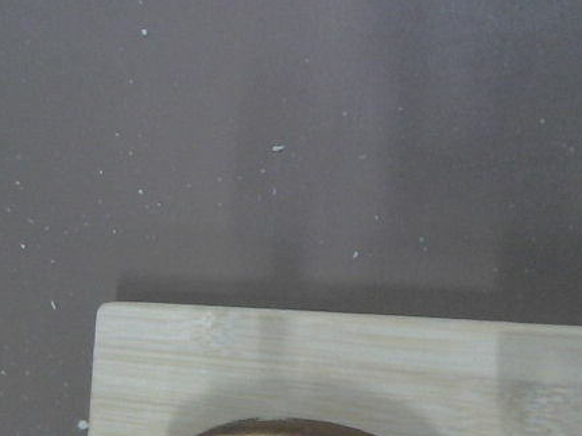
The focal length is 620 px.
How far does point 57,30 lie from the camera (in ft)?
0.92

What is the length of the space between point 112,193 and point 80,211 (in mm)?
17

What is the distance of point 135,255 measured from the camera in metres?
0.26

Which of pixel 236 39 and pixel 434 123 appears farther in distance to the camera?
pixel 236 39

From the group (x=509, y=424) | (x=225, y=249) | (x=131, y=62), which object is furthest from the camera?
(x=131, y=62)

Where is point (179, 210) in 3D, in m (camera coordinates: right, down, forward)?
(-0.045, -0.003, 0.253)

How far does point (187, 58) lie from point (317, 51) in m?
0.06

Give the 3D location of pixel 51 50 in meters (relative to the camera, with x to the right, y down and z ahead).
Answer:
(-0.107, -0.075, 0.280)

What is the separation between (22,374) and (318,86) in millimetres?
175

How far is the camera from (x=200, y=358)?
22.7cm

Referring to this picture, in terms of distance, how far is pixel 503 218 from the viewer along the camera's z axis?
21.4 cm

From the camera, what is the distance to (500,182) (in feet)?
0.71

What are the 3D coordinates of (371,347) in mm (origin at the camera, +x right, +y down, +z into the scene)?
(27, 44, 209)

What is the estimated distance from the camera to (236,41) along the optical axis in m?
0.25

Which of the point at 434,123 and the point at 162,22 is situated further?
the point at 162,22

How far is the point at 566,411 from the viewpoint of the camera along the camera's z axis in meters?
0.19

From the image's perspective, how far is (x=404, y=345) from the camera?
206 millimetres

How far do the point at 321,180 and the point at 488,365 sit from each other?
88mm

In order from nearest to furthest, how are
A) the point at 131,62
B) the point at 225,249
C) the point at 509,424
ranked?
the point at 509,424, the point at 225,249, the point at 131,62

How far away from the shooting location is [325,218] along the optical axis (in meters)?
0.23

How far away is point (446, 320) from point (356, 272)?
1.53 inches

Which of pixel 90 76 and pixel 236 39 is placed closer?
pixel 236 39

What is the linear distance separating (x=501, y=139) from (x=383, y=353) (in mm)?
85
